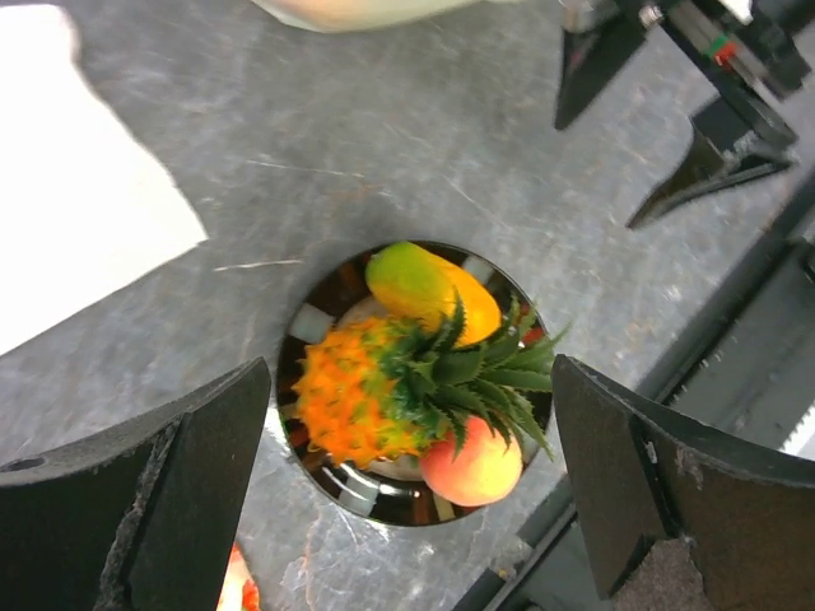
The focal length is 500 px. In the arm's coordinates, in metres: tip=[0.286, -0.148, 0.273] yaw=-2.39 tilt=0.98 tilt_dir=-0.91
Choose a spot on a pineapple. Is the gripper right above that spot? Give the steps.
Pineapple: at (386, 385)
Going straight down, the gripper lands at: (377, 361)
Error right in the picture: about 0.005 m
Error up in the picture: about -0.014 m
Picture right, in the arm's axes = (cos(yaw), sin(yaw)) = (cos(-2.39), sin(-2.39)) = (-0.731, -0.683)
Picture up, in the arm's axes = (-sin(yaw), cos(yaw)) = (0.683, -0.731)
Move = error right * picture right + error up * picture up = 0.005 * (-0.731, -0.683) + (-0.014) * (0.683, -0.731) = (-0.013, 0.007) m
New position = tip + move = (0.286, -0.148) + (-0.013, 0.007) = (0.273, -0.141) m
Distance to move = sqrt((-0.013)^2 + 0.007^2) = 0.015 m
Lined up (within 0.02 m)? 0.015 < 0.02, so yes
